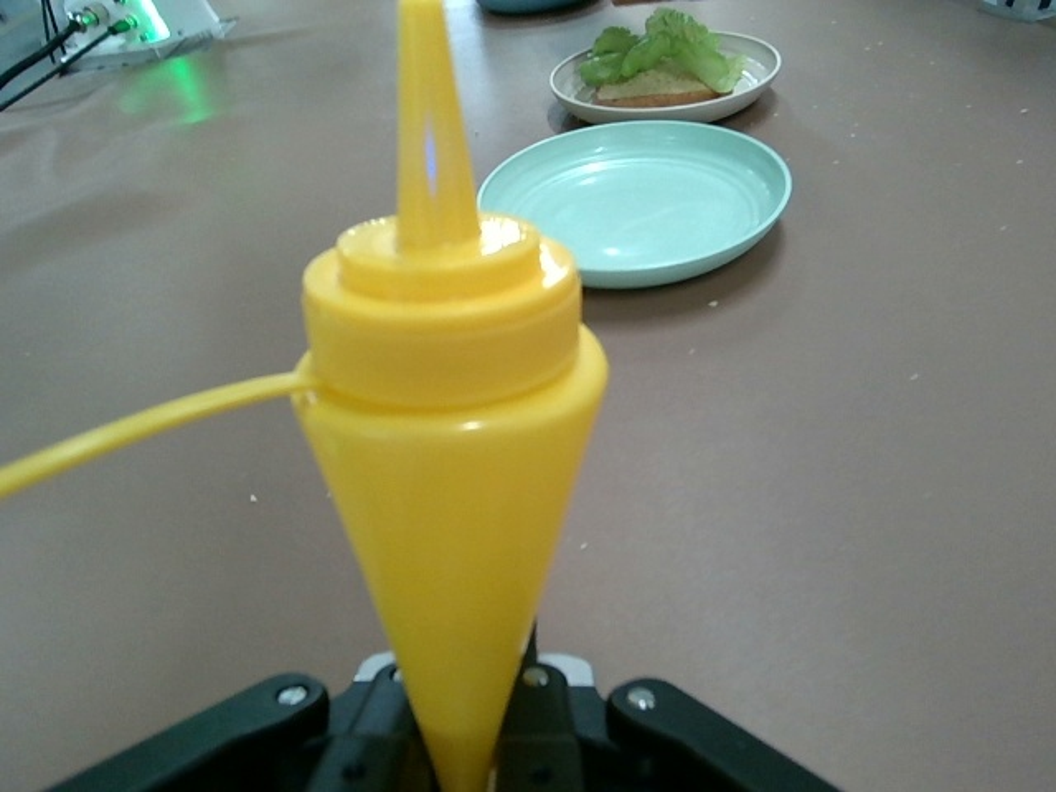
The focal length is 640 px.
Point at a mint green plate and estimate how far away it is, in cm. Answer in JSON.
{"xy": [654, 202], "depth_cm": 42.9}
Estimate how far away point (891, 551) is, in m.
0.235
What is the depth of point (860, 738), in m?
0.193
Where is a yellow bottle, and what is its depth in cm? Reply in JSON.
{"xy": [459, 372], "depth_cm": 8.5}
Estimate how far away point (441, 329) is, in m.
0.083
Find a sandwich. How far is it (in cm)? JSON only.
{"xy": [669, 66], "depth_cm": 54.0}
